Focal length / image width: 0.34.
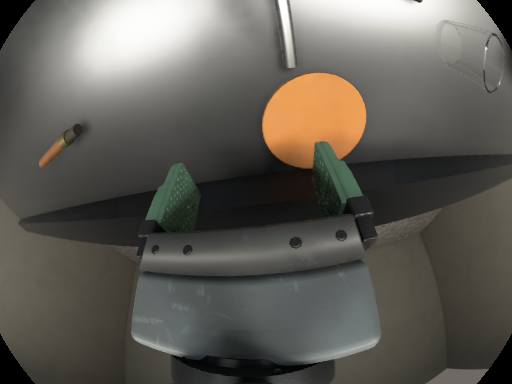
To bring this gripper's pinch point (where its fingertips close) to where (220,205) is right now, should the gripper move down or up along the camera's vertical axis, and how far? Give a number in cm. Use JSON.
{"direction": "down", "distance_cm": 2.9}

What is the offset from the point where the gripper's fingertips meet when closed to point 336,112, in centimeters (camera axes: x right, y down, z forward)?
(7.1, -5.0, -0.5)

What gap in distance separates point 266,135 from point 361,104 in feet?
0.289

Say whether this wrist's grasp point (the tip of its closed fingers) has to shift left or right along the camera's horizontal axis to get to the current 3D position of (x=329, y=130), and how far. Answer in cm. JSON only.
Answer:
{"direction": "right", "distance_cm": 6.9}

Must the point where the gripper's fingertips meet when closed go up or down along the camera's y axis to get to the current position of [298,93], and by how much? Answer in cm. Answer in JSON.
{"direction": "up", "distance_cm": 5.8}

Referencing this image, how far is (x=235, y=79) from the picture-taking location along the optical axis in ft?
0.367

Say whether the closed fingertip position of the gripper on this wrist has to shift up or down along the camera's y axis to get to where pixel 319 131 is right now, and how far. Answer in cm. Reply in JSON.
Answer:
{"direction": "up", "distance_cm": 3.7}

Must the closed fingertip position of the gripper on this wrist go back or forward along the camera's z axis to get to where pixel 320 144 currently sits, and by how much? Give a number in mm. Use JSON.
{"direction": "back", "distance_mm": 22}

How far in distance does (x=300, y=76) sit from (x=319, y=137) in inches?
2.29

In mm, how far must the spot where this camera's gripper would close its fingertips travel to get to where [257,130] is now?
41

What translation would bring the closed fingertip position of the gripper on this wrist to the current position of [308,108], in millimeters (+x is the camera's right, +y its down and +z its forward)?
(46, -50, -6)

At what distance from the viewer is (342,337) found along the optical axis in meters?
0.036

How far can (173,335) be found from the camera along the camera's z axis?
0.043m

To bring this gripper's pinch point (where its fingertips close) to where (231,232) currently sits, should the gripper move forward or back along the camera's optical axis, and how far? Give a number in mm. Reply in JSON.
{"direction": "back", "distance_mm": 62}

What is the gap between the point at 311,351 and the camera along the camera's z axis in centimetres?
3.5

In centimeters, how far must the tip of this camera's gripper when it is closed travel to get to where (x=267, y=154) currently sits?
4.5

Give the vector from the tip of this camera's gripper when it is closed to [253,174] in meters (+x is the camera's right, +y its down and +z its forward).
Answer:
(0.002, -0.003, 0.057)

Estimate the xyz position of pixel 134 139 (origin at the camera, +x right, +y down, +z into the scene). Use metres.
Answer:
(-0.123, -0.053, 0.143)

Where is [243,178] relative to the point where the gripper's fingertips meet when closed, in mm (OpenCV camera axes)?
(-9, 2, 56)

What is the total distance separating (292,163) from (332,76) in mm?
90
